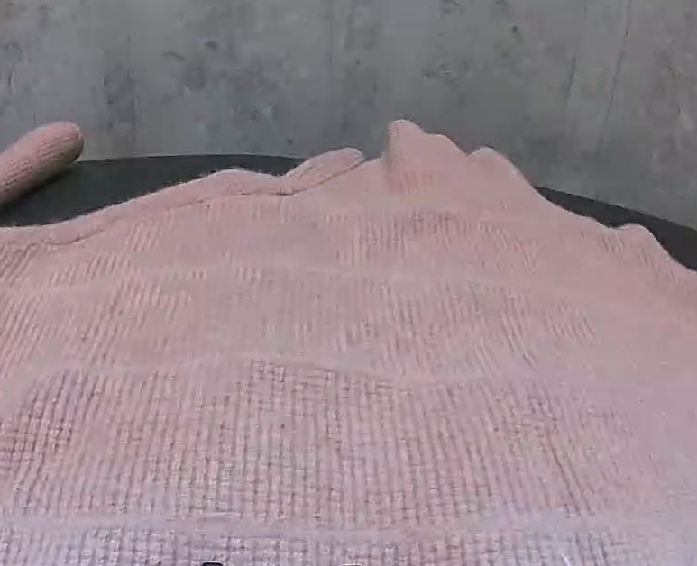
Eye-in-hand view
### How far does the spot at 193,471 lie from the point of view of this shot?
12.9 centimeters.

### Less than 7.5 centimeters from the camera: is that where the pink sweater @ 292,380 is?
No.

